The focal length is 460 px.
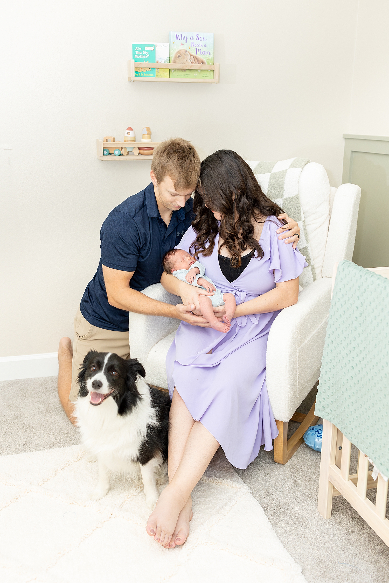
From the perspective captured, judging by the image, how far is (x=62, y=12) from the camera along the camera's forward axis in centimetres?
210

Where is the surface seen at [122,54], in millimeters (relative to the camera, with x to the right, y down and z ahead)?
(-348, -1141, 2203)

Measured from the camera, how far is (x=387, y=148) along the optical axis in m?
2.24

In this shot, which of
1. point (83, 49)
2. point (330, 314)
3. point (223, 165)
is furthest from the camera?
point (83, 49)

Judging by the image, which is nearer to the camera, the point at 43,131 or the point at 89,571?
the point at 89,571

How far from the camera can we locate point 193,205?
1.84 meters

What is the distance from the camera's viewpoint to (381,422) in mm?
1145

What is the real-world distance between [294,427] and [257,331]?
58 cm

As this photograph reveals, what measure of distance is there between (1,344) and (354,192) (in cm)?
194

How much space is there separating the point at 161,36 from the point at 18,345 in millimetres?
1753

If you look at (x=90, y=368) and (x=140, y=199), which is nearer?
(x=90, y=368)

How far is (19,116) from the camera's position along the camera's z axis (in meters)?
2.18

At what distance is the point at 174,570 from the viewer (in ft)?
4.41

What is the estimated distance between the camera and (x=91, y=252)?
8.09 feet

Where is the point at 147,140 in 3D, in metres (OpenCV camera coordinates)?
(-0.23, -0.74, 2.24)

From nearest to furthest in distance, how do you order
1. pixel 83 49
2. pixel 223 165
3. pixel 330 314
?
pixel 330 314 < pixel 223 165 < pixel 83 49

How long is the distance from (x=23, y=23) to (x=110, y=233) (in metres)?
1.12

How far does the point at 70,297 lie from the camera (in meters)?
2.50

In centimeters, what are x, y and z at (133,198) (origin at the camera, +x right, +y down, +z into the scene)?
(-25, -38, 186)

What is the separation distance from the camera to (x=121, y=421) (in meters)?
1.53

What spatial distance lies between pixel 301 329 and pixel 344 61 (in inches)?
65.3

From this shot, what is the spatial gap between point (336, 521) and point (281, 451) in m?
0.32

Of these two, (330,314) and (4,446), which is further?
(4,446)
